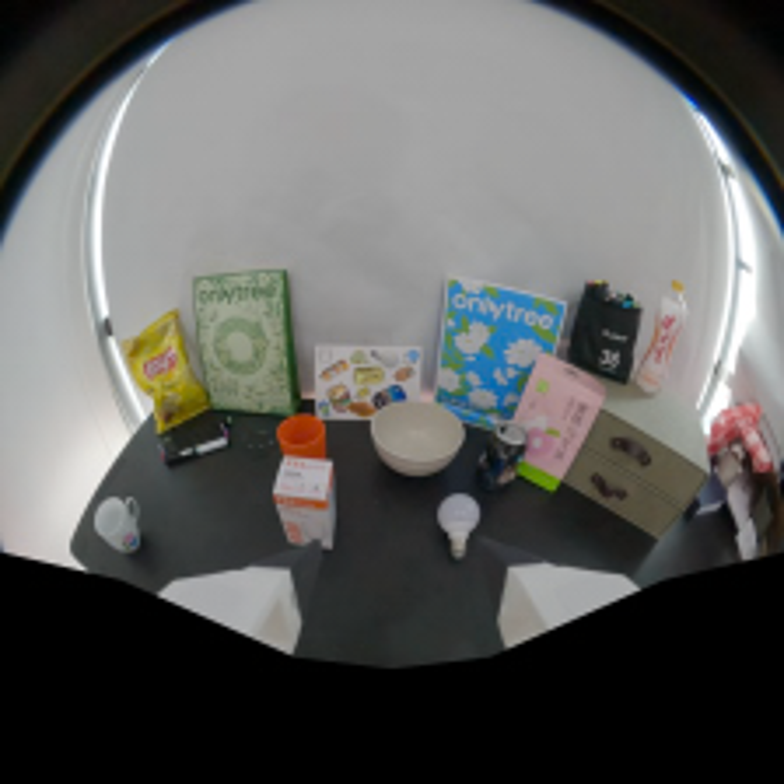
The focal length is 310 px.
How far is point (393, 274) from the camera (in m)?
0.50
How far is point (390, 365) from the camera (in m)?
0.59
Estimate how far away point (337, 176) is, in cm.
39.9
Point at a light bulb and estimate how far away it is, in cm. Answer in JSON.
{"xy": [460, 519], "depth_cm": 36.9}
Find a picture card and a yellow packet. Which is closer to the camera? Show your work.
Picture card: pixel (369, 379), depth ≈ 59.7 cm
Yellow packet: pixel (162, 372), depth ≈ 50.2 cm
Comparison: 50.2 < 59.7
Closer to the camera: yellow packet
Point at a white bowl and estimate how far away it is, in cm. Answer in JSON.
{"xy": [418, 439], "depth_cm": 54.7}
